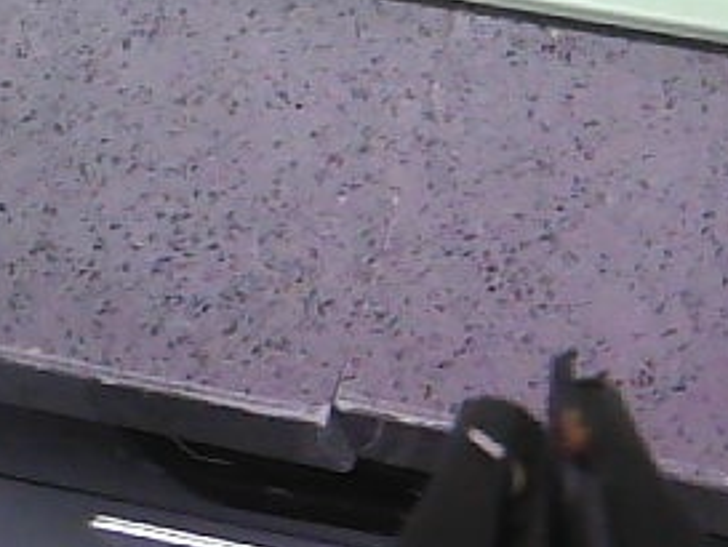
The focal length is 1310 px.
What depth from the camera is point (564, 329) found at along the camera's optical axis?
320mm

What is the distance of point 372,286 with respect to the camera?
333 millimetres

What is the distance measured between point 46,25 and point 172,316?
4.08 inches

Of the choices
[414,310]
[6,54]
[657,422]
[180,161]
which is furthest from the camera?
[6,54]

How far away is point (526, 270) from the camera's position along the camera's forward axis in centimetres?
32.8

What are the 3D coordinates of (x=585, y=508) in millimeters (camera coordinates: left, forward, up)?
(-15, 92, -16)

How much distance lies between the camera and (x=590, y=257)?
0.327m

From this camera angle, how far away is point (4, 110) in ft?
1.227

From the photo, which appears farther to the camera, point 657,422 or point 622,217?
point 622,217

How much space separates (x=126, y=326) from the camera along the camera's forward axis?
0.339 meters

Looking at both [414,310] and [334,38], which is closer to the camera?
[414,310]

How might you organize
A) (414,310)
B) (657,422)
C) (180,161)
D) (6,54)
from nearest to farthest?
(657,422), (414,310), (180,161), (6,54)

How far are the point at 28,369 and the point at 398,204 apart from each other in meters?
0.099

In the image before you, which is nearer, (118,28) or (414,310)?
(414,310)

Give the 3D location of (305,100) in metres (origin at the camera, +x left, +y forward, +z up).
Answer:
(0.016, 0.361, 0.047)

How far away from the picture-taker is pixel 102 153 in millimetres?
363

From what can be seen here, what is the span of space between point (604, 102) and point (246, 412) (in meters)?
0.122

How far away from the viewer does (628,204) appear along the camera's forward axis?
1.089 ft

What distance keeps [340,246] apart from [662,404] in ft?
0.298

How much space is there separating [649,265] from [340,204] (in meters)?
0.082

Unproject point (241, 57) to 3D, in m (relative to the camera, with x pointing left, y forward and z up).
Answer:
(0.034, 0.371, 0.061)

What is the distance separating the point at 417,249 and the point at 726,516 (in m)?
0.099

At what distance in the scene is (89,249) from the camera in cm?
35.0
